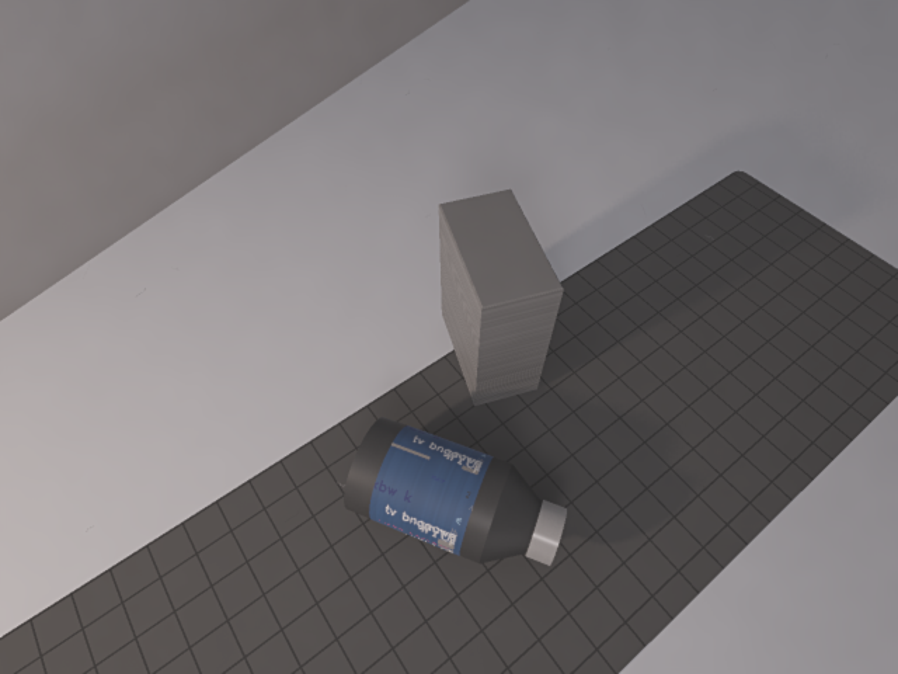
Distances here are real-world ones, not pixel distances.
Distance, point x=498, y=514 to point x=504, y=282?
11.5 centimeters
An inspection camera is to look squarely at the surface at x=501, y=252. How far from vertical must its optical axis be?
0°
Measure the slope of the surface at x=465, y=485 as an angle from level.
1°
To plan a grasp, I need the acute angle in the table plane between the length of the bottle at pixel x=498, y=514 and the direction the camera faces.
68°
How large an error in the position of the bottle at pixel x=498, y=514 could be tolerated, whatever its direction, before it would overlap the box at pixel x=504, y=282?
4.0 centimeters
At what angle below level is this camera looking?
56°
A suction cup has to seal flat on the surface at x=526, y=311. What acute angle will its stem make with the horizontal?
0°
